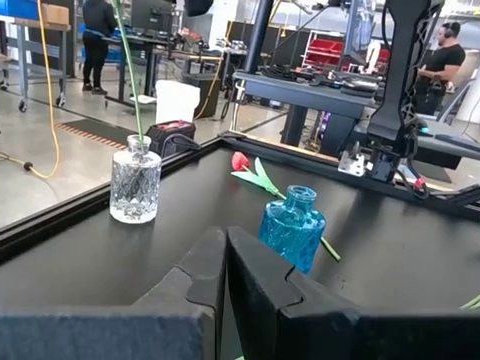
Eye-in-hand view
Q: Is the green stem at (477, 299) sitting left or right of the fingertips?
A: Hmm, right.
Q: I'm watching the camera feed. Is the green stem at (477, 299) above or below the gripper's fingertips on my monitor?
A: In the image, the green stem at (477, 299) is below the gripper's fingertips.
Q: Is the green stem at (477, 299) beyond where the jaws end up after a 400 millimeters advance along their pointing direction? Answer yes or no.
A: No.
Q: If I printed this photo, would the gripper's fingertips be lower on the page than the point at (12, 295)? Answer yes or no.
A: No.
